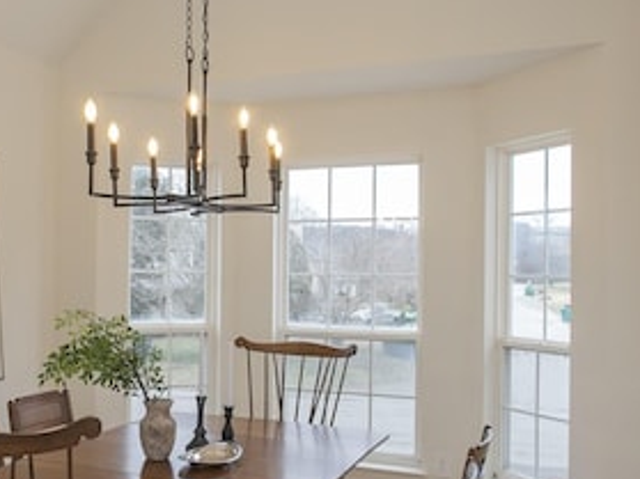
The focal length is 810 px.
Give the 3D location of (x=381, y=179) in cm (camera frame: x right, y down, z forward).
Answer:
(33, -34, 475)

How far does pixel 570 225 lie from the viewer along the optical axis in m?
4.03

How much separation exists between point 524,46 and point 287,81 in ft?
3.82

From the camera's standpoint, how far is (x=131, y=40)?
4494 mm

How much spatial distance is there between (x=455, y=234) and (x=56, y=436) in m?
3.07

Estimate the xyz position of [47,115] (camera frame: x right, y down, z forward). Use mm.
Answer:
(-1591, -726, 4547)

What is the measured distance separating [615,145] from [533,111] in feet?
1.69

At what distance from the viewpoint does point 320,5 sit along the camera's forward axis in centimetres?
420

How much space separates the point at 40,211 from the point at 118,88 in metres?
0.84

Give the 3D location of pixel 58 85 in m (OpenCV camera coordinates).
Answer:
(-1.55, -0.91, 4.63)

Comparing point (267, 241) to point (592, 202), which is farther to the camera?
point (267, 241)

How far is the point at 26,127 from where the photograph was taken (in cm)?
438

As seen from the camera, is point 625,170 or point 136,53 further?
point 136,53

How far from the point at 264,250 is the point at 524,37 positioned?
71.6 inches

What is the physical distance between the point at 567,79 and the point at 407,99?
0.92 meters

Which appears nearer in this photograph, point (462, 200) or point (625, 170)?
point (625, 170)

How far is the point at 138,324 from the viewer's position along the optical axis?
4699 millimetres

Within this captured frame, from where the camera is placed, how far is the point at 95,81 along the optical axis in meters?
4.57

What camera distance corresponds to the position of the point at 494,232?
4.47 metres

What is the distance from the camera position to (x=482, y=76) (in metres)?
4.35

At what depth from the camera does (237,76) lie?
4.32 metres
